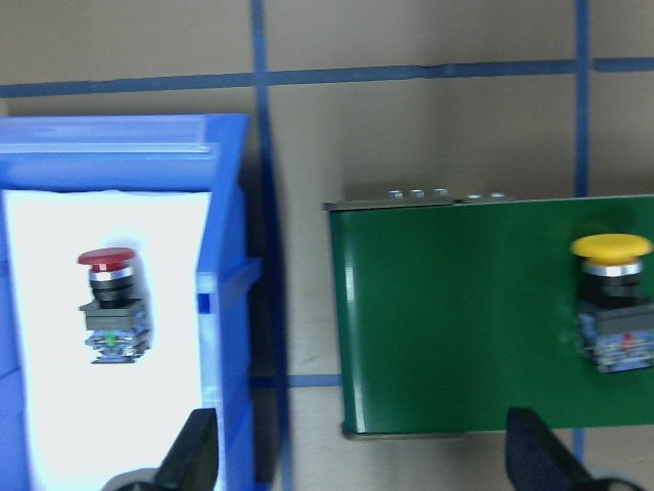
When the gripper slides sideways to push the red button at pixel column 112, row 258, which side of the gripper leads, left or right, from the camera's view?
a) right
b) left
b

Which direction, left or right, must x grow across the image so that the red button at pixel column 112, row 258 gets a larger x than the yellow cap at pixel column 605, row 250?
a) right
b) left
b

